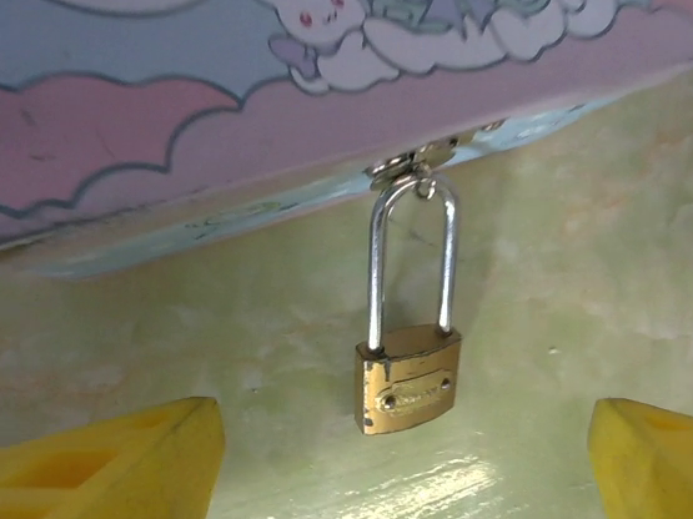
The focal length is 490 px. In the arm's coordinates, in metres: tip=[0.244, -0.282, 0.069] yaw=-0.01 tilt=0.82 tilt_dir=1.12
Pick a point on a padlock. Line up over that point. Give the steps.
Padlock: at (406, 369)
Going straight down, the gripper lands at: (330, 374)
Error right in the image ≈ 0.015 m
Error up in the image ≈ 0.002 m
Image right, in the arm's axes = (cos(yaw), sin(yaw)) = (cos(-0.01), sin(-0.01)) = (1.000, -0.010)
Image up, in the arm's axes = (-sin(yaw), cos(yaw)) = (0.010, 1.000)
Move = error right × image right + error up × image up = 0.015 × (1.000, -0.010) + 0.002 × (0.010, 1.000) = (0.015, 0.002) m
Target = tip + move = (0.244, -0.282) + (0.015, 0.002) = (0.259, -0.280) m
Distance to move = √(0.015² + 0.002²) = 0.015 m
Lined up before moving (within 0.02 m)? 0.015 < 0.02, so yes
